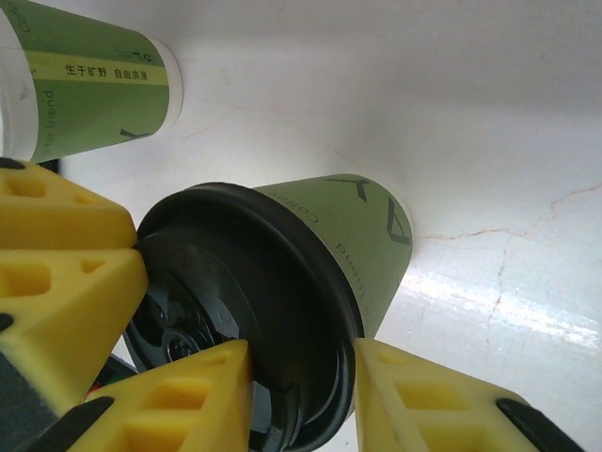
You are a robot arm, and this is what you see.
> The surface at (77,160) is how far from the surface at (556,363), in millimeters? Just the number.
377
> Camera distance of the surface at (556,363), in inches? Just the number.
6.6
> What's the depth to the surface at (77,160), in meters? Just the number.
0.330
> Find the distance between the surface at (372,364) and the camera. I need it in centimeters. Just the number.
7.6
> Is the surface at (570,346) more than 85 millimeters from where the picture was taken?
yep
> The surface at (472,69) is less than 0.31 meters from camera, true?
yep
